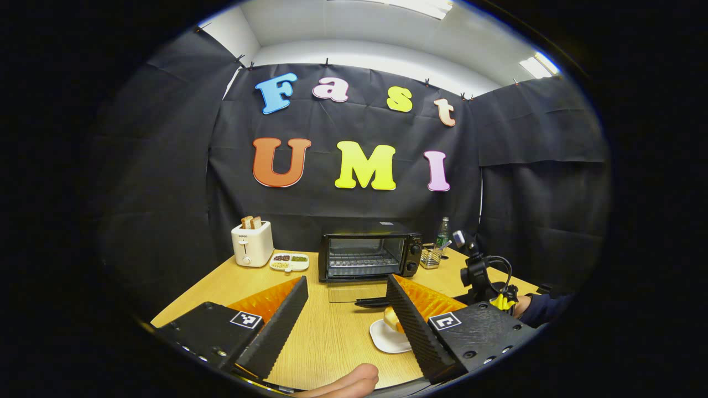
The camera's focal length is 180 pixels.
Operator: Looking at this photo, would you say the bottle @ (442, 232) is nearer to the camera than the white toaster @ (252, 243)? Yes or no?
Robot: no
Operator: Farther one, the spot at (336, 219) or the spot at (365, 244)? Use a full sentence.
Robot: Of the two, the spot at (336, 219) and the spot at (365, 244), the farther is the spot at (336, 219).
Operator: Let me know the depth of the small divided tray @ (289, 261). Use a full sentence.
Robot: The small divided tray @ (289, 261) is at a depth of 59.2 centimetres.
